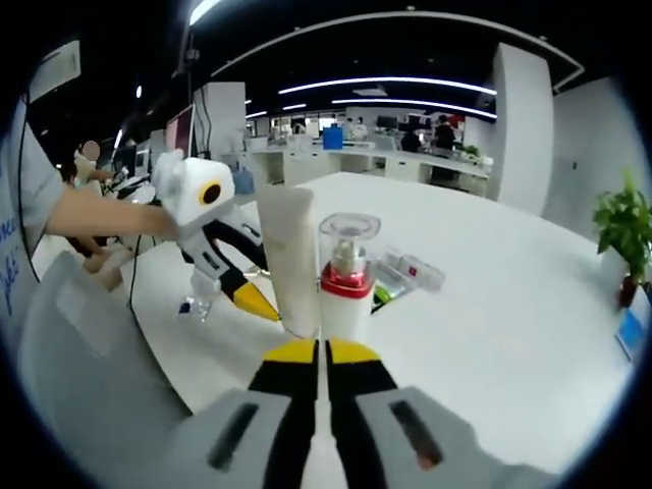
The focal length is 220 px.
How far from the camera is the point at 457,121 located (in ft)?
12.56

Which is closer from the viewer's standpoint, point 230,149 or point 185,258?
point 185,258

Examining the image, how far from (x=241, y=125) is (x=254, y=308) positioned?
5006 millimetres

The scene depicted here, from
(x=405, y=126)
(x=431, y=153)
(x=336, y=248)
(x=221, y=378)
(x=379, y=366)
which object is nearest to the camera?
(x=379, y=366)

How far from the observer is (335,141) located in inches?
109.18

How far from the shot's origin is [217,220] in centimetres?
22.2

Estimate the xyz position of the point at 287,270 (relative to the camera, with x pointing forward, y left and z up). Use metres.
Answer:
(0.175, 0.029, -0.023)

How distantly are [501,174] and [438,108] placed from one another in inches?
139.40

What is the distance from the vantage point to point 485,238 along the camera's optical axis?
459 mm

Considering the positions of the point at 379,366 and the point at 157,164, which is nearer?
the point at 379,366

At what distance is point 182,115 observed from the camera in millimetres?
500

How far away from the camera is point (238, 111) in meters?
3.89

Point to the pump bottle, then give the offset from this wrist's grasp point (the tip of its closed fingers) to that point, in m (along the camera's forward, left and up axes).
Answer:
(344, 280), offset (0.018, -0.003, 0.029)

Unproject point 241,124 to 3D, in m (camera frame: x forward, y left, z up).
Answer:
(4.029, 1.822, 2.645)

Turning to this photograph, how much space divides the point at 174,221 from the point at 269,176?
3.96m

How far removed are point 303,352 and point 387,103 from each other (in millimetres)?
6058

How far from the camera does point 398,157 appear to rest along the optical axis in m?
2.20

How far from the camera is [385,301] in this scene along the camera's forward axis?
29.4 centimetres
